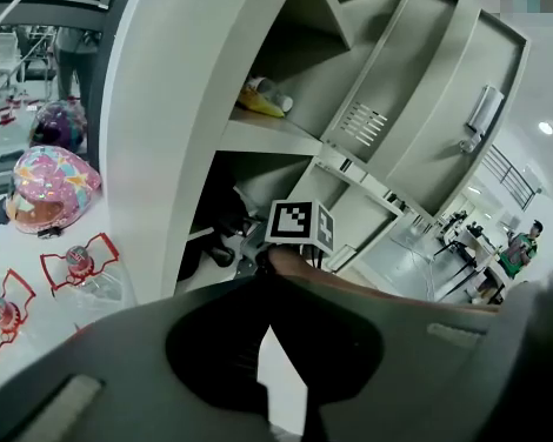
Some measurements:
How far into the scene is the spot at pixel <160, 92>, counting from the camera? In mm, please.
It's 117 mm away.
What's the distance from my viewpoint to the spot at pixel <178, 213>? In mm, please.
158 mm.
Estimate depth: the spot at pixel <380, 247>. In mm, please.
It's about 2636 mm away.
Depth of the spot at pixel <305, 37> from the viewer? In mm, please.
Looks like 255 mm.
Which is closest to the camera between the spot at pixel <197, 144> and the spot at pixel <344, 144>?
The spot at pixel <197, 144>, by the look of it.
